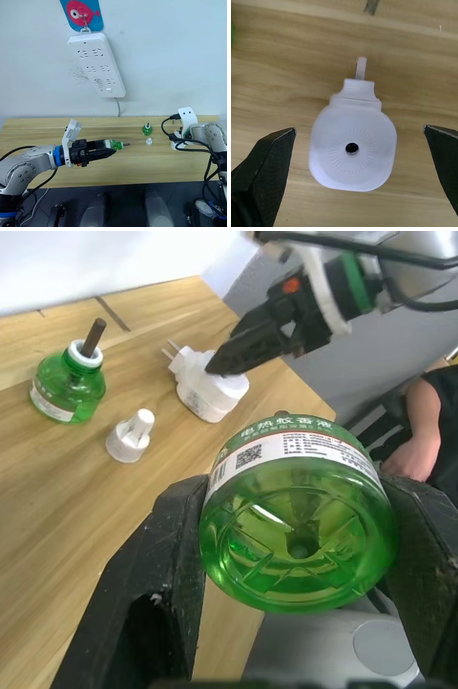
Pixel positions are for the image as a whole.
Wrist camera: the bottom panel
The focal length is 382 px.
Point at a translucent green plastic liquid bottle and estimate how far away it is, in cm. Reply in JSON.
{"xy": [298, 508], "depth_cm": 7.9}
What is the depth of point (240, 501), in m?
0.079
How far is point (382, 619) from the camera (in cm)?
36.7
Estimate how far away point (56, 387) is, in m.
0.248
